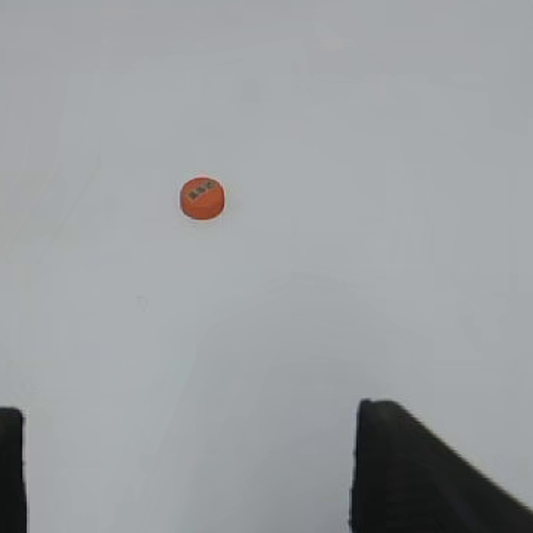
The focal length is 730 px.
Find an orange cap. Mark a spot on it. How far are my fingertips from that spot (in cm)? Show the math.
Where the fingertips would meet: at (192, 460), depth ≈ 12.1 cm
Orange cap: at (204, 195), depth ≈ 46.0 cm
Forward = object depth - fingertip depth = 46.0 - 12.1 = 33.9 cm
Right of the fingertips ≈ 0.4 cm
Down from the fingertips ≈ -9.7 cm
Distance = √(forward² + right² + down²) = √(33.9² + 0.4² + (-9.7)²) = 35.3 cm
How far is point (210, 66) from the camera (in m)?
0.55
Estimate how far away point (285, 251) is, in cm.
44.8
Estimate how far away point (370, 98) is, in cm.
53.0
